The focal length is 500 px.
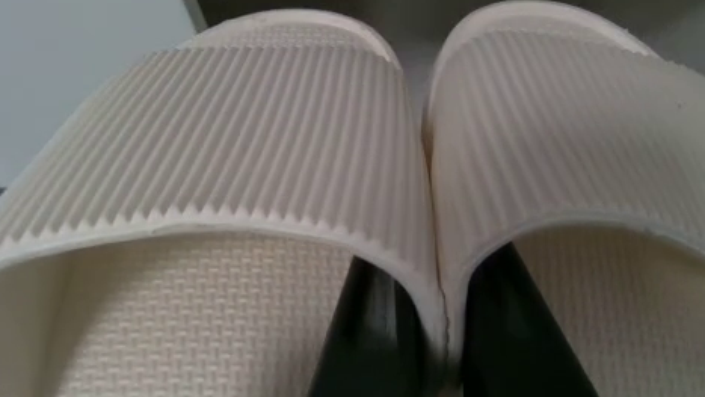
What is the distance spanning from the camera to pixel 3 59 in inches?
10.29

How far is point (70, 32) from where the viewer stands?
0.235 metres

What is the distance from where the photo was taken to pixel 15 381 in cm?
11.1

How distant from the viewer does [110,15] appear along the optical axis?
0.729 feet

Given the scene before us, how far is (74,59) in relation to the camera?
252mm

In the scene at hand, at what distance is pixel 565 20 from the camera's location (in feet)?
0.530

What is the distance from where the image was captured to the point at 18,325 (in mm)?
110

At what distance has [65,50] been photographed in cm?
24.8

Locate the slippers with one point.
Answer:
[216,213]
